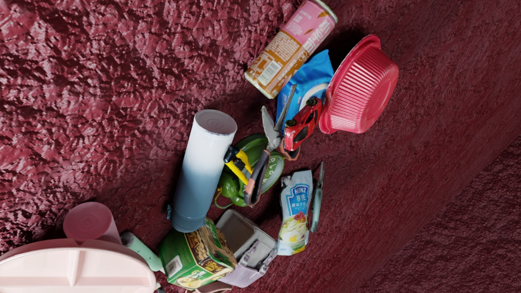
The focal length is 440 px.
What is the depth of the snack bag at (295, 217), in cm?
99.9
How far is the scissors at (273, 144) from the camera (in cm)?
71.0
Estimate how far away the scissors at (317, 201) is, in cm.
104.9
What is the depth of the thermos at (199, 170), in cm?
69.4
